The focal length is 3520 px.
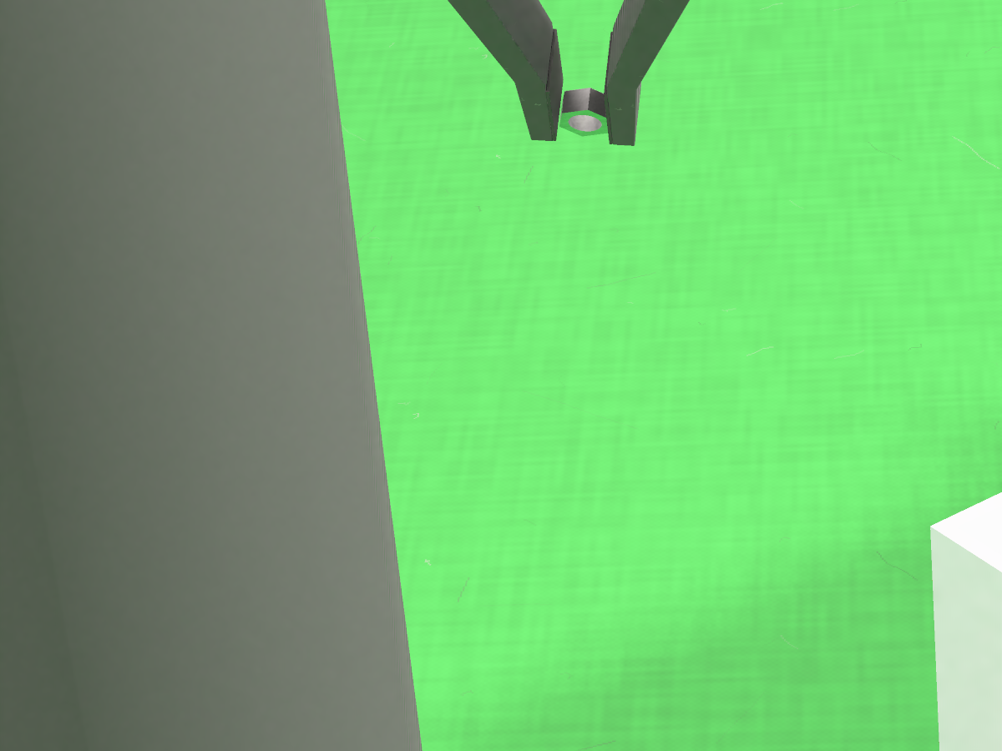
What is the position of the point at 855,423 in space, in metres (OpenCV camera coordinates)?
(0.124, 0.017, 1.236)

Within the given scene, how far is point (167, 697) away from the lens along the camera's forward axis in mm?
370

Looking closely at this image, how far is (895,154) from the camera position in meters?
1.41

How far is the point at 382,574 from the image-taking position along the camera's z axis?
38.9cm

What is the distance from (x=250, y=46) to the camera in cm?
34.6

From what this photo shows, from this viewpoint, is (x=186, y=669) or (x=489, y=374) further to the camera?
(x=489, y=374)

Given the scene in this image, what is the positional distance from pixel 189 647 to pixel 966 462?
860 mm

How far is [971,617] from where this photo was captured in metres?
0.96

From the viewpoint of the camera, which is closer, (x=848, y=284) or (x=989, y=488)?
(x=989, y=488)

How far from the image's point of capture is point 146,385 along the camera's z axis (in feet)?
1.16

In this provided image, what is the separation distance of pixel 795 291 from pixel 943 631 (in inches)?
14.23

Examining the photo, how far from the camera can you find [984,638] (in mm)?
957

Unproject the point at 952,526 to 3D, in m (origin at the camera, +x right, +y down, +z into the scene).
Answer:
(0.123, 0.041, 0.958)

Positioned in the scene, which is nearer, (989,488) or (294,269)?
(294,269)

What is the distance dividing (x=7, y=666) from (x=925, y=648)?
77.2cm

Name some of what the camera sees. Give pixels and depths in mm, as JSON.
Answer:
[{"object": "nut", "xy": [584, 112], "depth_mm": 910}]

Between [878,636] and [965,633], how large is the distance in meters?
0.16

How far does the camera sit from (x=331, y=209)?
366mm
